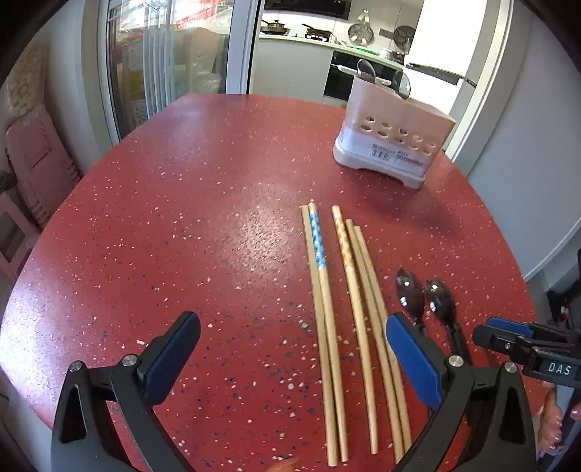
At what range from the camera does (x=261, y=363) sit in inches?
5.44

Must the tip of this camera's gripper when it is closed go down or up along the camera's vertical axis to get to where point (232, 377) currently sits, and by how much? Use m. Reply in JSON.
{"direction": "down", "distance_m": 0.051}

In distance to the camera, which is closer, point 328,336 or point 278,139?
point 328,336

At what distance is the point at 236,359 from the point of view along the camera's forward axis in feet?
0.449

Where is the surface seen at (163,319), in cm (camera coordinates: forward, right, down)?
(14.3, -9.8, 5.3)

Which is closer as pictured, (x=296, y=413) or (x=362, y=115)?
(x=296, y=413)

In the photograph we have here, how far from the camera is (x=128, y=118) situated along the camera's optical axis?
2.194ft

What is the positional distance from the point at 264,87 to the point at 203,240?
6.819ft

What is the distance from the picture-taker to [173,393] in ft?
0.368

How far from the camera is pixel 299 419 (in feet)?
0.383

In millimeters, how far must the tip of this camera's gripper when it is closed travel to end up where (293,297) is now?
42

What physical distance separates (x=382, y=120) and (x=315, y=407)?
0.316 meters

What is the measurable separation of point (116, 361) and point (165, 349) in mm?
101

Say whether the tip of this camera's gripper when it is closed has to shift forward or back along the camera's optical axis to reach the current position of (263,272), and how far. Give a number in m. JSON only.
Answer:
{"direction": "forward", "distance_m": 0.052}

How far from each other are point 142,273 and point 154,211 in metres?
0.077

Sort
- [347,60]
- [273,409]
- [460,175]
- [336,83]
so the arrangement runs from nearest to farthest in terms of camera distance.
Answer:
[273,409], [460,175], [347,60], [336,83]

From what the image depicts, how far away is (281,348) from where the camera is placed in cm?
14.7

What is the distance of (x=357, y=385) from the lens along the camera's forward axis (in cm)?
13.5

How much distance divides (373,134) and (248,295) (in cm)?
25.6

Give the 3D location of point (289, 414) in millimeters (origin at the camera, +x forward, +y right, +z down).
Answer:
(118, -3, 109)

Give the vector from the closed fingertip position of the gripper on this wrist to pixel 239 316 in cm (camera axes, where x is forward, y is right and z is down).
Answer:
(2.6, -4.0, 1.5)

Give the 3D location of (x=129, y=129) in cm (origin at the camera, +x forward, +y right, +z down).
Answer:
(71.5, -75.4, -55.0)

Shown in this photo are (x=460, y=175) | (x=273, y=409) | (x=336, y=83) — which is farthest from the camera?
(x=336, y=83)

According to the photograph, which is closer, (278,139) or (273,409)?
(273,409)

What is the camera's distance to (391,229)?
0.791 feet

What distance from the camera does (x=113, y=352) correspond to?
0.116 metres

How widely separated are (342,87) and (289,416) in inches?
82.38
